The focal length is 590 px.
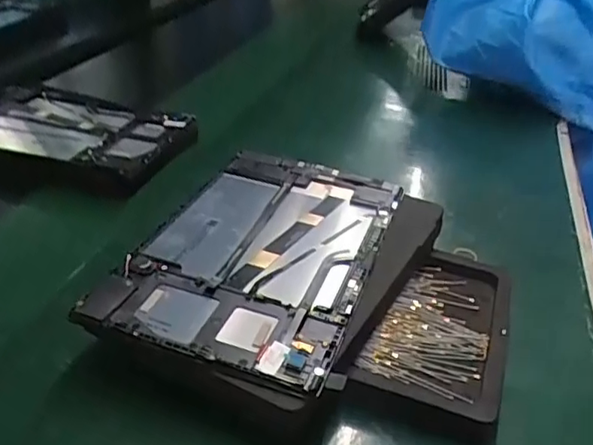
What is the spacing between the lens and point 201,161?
0.583 meters

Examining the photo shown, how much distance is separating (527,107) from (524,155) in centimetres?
13.2

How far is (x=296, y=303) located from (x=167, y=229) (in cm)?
11.6

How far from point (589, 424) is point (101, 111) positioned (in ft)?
1.806

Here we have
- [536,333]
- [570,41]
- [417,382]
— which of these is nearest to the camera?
[417,382]

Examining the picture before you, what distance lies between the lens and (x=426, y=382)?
35.8 centimetres

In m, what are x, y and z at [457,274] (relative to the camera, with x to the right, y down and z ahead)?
(0.122, 0.040, 0.449)

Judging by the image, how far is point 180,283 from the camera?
368mm

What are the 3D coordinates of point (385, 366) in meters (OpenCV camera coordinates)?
(0.055, 0.089, 0.364)

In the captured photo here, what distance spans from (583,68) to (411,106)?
0.859 ft

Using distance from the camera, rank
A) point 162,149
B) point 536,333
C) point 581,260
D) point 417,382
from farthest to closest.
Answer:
point 162,149 → point 581,260 → point 536,333 → point 417,382

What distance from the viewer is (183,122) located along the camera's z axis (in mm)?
648

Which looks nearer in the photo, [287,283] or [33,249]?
[287,283]

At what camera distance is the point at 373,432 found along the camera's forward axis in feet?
1.127

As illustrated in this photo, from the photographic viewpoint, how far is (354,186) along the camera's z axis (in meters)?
0.493

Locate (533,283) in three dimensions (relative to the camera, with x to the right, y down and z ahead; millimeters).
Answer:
(195, 51, 488)

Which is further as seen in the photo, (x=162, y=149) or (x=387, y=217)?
(x=162, y=149)

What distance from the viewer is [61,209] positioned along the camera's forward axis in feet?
1.792

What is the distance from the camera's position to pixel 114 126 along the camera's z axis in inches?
24.97

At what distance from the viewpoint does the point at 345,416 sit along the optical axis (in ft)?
1.136

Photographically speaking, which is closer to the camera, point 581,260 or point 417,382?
point 417,382

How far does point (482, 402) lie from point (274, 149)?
133.3 centimetres

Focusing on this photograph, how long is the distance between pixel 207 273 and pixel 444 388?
161mm
